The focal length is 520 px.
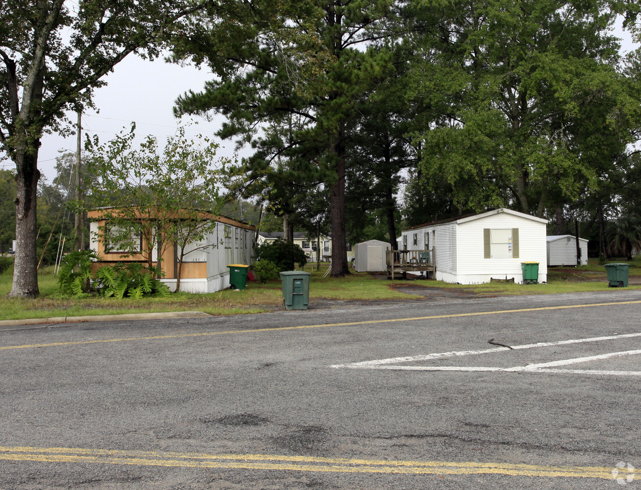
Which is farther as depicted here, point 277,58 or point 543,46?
point 543,46

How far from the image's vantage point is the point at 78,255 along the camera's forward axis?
1582cm

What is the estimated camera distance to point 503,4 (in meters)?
24.7

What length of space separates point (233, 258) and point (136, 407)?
18.3 m

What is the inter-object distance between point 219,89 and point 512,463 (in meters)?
22.4

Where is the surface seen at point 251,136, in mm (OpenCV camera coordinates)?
(-3406, -5344, 25281)

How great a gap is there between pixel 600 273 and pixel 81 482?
109 ft

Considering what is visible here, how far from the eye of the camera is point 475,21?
29.0m

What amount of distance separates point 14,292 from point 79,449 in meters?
13.0

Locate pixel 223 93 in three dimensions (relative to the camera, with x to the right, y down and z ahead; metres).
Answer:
(-4.40, -6.89, 23.47)

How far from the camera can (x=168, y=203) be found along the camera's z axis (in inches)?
619

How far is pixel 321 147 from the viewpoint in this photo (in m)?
27.4

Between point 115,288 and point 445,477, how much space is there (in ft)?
45.3

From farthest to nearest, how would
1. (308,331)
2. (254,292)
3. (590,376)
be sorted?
(254,292), (308,331), (590,376)

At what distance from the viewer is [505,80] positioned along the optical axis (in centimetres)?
2670

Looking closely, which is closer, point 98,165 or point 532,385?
point 532,385

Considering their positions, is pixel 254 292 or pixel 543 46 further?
pixel 543 46

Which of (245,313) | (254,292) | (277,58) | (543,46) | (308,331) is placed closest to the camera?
(308,331)

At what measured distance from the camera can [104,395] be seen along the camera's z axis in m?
5.37

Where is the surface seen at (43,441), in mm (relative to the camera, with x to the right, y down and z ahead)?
(-2220, 1574, 4125)

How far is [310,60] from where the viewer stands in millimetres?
17141

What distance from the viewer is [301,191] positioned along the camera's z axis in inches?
1100

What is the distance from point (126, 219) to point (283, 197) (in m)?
10.4
